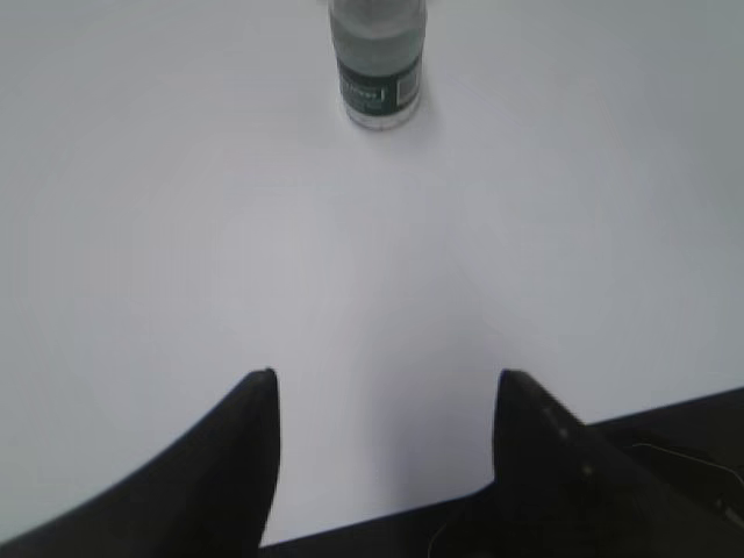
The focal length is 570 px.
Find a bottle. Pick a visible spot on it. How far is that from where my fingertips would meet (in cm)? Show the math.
Where the fingertips would meet: at (382, 410), depth ≈ 12.0 cm
Bottle: at (378, 34), depth ≈ 33.2 cm
Ahead = object depth − fingertip depth = 33.2 − 12.0 = 21.2 cm
Right of the fingertips ≈ 0.1 cm
Down from the fingertips ≈ -16.2 cm
Straight-line distance = √(ahead² + right² + down²) = √(21.2² + 0.1² + (-16.2)²) = 26.7 cm
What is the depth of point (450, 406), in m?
0.380
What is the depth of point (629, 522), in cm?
6.8
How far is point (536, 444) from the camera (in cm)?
9.2
